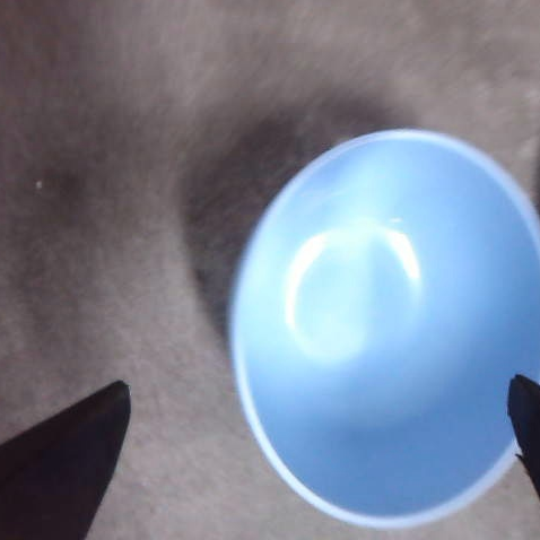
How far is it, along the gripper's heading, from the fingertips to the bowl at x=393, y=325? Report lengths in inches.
4.2 in.
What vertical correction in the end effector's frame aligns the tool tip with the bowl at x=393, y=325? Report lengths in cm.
3.6 cm down.
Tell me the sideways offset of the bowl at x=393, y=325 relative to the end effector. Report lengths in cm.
3.2 cm to the right.
